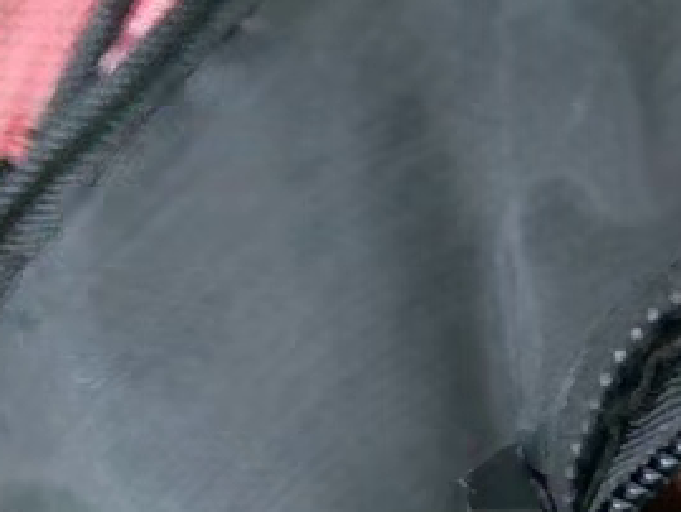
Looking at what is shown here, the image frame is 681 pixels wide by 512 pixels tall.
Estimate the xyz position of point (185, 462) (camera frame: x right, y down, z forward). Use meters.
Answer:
(-0.018, 0.024, 0.114)

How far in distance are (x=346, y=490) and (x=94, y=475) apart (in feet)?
0.114

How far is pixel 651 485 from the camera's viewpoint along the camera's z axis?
0.069 meters

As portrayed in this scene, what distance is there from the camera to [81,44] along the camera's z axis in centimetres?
14.8

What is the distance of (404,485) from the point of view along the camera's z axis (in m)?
0.101

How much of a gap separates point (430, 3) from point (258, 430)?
0.052 m

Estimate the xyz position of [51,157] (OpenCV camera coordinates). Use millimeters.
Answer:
(-38, -13, 141)

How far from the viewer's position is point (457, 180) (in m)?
0.109

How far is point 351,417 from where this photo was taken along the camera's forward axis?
0.106 m

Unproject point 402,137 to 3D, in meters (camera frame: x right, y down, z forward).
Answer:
(0.007, -0.013, 0.114)

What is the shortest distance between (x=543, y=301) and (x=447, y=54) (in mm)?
32

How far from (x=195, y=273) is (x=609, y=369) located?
0.062 meters

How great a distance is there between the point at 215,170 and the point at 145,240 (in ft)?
0.042

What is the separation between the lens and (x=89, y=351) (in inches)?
5.00

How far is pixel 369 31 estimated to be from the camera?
0.395ft

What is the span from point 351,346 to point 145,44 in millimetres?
53

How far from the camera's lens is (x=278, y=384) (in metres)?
0.111

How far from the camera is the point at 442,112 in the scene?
0.369 ft
